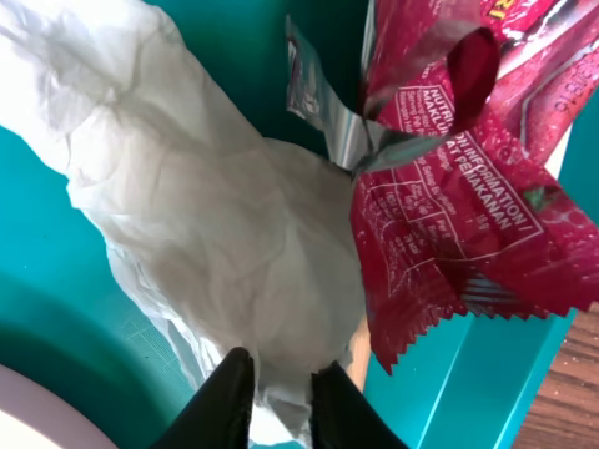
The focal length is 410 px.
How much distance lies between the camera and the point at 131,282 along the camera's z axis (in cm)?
10.0

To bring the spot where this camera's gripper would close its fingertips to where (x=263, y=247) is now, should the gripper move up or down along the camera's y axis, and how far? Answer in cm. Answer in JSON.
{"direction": "up", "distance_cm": 2.9}

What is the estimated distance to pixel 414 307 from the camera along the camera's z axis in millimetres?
77

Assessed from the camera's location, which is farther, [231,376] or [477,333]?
[477,333]

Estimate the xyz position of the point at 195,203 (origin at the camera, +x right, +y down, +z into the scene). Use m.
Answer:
(-0.024, -0.005, 0.093)

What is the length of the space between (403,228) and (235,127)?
0.146 feet

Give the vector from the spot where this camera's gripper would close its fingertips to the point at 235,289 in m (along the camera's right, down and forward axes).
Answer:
(-0.010, -0.018, 0.001)

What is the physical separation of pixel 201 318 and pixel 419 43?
0.248 ft

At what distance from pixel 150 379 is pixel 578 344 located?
13.2 centimetres

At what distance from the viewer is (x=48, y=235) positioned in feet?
0.33

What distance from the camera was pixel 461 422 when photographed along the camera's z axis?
4.88 inches

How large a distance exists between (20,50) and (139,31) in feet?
0.08

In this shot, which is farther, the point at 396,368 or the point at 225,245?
the point at 396,368

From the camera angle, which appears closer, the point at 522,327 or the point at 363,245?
the point at 363,245

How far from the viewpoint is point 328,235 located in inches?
3.82

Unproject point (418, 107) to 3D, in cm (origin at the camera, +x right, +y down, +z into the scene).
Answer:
(2.2, -2.2, 7.7)

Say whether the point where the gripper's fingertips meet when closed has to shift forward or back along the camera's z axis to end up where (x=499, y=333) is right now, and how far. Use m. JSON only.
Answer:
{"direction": "forward", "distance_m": 0.020}

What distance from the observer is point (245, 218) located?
9.5 centimetres

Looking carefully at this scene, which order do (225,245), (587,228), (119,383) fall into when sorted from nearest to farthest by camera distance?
(587,228), (225,245), (119,383)

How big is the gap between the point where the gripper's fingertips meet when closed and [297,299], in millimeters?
17

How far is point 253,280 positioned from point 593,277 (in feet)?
0.21

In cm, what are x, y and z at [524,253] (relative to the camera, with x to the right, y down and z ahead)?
(3.7, 0.5, 6.7)

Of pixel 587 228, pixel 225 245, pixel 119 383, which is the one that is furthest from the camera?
pixel 119 383

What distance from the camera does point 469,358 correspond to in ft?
0.40

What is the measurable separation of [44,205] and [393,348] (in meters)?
0.09

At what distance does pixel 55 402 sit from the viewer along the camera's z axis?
105mm

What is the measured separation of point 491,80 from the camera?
0.07 meters
